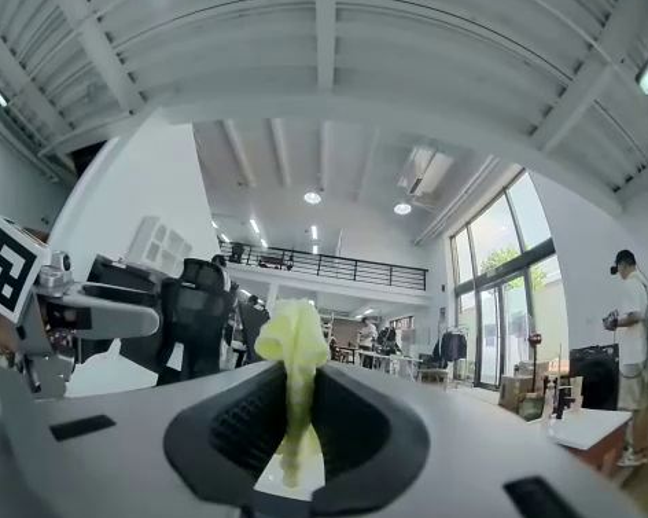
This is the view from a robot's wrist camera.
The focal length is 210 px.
Assess if the spot at (341,77) is at a larger distance from the camera than the spot at (173,217). Yes or no?
no
Straight-line distance, the spot at (148,106) to the spot at (386,342)? Round it. Tell me briefly.
Approximately 3.7 m.
Which of the spot at (148,106) and the spot at (386,342) is the camera farther from? Tell me briefly.
the spot at (386,342)
Depth to the spot at (144,136), please. Round it. Tell me briefly.
Around 1.2 m.
